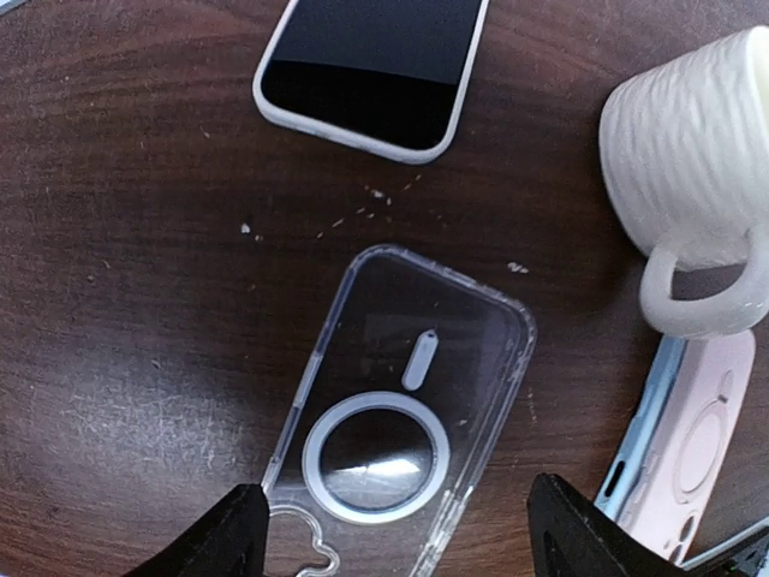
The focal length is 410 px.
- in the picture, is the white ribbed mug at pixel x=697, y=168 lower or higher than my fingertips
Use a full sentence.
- In the picture, the white ribbed mug at pixel x=697, y=168 appears higher than the fingertips.
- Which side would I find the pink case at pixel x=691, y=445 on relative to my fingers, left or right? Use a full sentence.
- The side of the gripper that the pink case at pixel x=691, y=445 is on is the right.
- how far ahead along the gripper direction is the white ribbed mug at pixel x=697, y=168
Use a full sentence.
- Moving straight along its axis, the tool tip reaches the level of the white ribbed mug at pixel x=697, y=168 after 5.8 centimeters.
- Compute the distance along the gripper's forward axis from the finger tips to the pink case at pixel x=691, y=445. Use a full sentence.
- The approach depth from the fingertips to the pink case at pixel x=691, y=445 is about 4.5 centimeters.
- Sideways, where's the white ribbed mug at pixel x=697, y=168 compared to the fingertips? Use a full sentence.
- The horizontal offset in the image from the tool tip to the white ribbed mug at pixel x=697, y=168 is 10.8 centimeters to the right.
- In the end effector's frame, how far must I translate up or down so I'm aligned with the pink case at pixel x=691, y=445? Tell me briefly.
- Move the gripper 4.5 centimeters down.
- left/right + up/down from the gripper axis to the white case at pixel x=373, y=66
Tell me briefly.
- Go 0.8 centimeters to the left and 10.6 centimeters up.
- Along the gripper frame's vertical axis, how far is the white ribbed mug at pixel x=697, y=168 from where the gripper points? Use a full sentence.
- On the wrist cam picture, the white ribbed mug at pixel x=697, y=168 is away from where the fingers aim, vertically, by 8.0 centimeters up.
